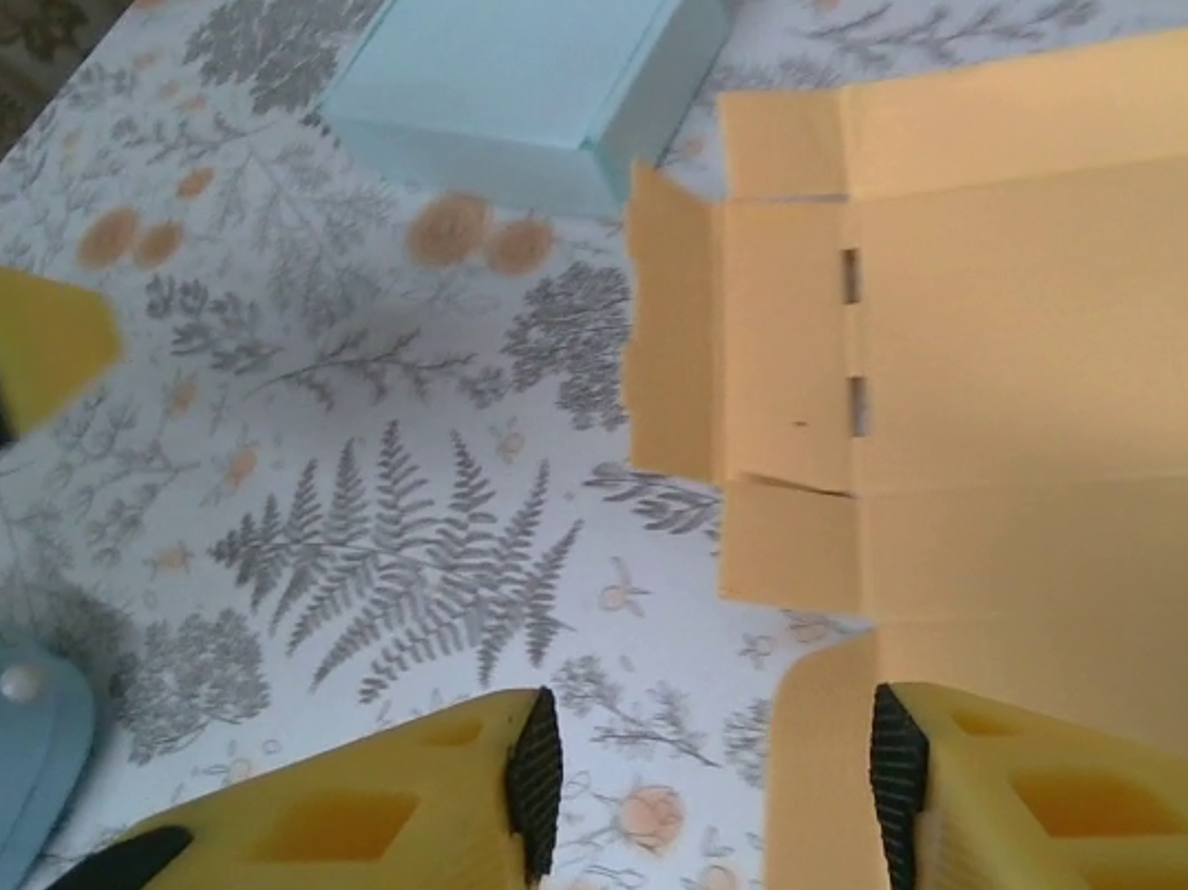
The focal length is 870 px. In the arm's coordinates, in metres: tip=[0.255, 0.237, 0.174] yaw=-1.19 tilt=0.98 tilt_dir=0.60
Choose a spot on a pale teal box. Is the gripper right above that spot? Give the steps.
Pale teal box: at (515, 76)
Going straight down, the gripper lands at: (896, 809)
Gap right in the image ~ -0.112 m
Gap up in the image ~ 0.264 m
Image right, in the arm's axes = (cos(yaw), sin(yaw)) = (cos(-1.19), sin(-1.19)) = (0.372, -0.928)
Image up, in the arm's axes = (-sin(yaw), cos(yaw)) = (0.928, 0.372)
Move = gap right * image right + gap up * image up = -0.112 * (0.372, -0.928) + 0.264 * (0.928, 0.372) = (0.203, 0.202) m
Goal = tip + move = (0.255, 0.237) + (0.203, 0.202) = (0.458, 0.439) m
Length of the move = sqrt(0.203**2 + 0.202**2) = 0.286 m
Lined up (within 0.02 m)? 0.286 >= 0.02, so no
